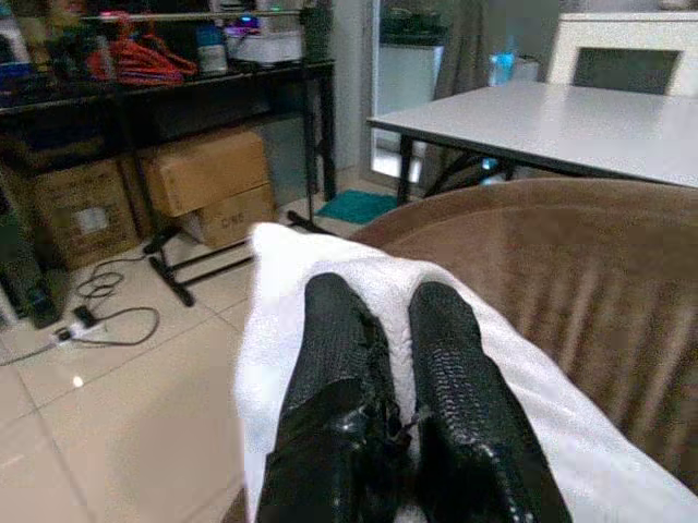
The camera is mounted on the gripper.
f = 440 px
the point at (503, 189) depth (from camera):
62.2 centimetres.
distance between the point at (546, 290) and the point at (387, 243):
20.9 centimetres.
camera-to-point at (593, 343) distance:
53.8 centimetres.
viewer distance to the point at (387, 243):
58.7 centimetres.
nearer the camera, the point at (53, 449) or the point at (672, 332):
The point at (672, 332).
the point at (546, 290) distance to camera:
55.9 centimetres.
point-to-point distance the point at (503, 189)–the point at (593, 343):
23.2 centimetres.
distance from the point at (53, 449) to the point at (524, 264):
115.6 centimetres.
